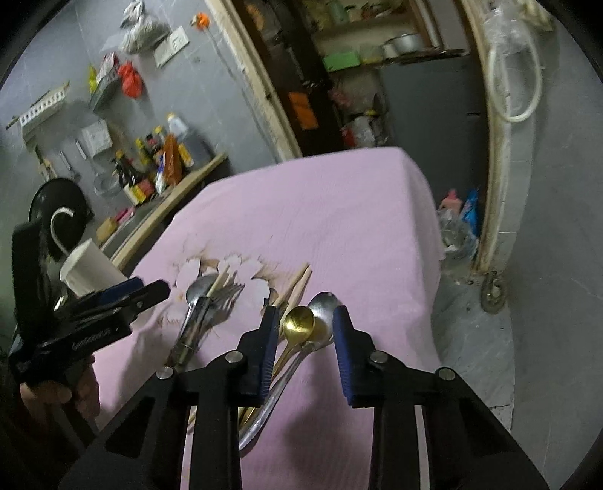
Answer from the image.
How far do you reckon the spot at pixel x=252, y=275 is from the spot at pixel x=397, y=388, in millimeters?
199
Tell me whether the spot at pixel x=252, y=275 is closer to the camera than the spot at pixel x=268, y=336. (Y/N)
N
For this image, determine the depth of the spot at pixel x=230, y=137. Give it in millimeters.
725
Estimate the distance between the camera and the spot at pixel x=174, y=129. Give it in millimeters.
650
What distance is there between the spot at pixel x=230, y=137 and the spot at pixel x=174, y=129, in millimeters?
220
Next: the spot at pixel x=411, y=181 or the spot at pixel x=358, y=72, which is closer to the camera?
spot at pixel x=411, y=181
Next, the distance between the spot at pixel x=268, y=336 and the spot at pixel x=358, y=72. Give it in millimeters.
1973
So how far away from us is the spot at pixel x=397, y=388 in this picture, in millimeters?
62
